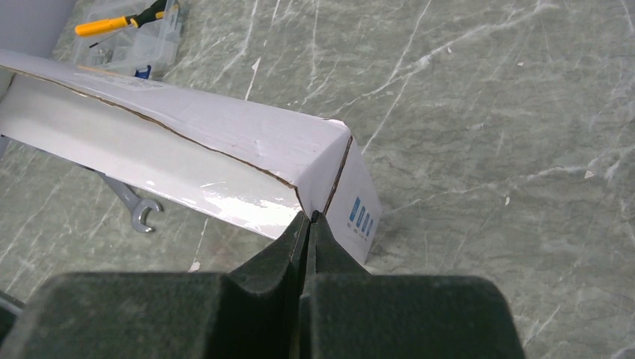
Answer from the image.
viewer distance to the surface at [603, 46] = 0.33 meters.
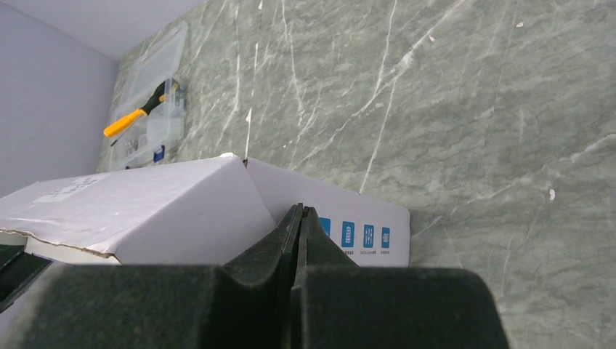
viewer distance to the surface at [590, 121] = 0.23 meters.
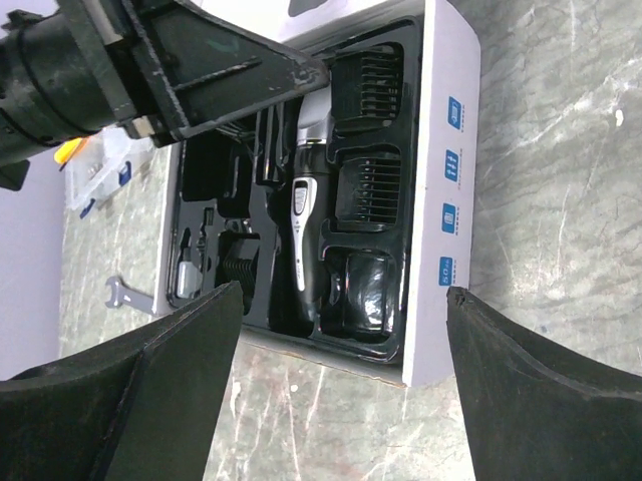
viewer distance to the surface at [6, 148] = 0.24 meters.
